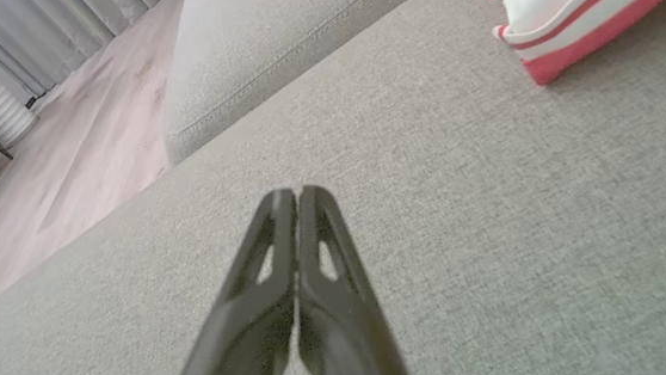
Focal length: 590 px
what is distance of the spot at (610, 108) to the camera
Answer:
21.2 cm
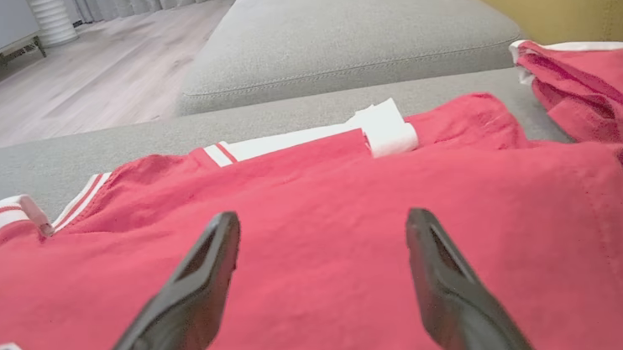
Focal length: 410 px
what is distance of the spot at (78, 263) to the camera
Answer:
17.4 cm
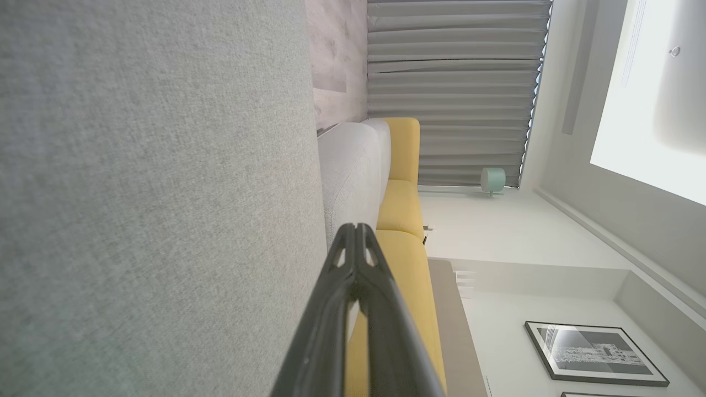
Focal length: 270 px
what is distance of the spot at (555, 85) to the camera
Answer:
302.7 cm
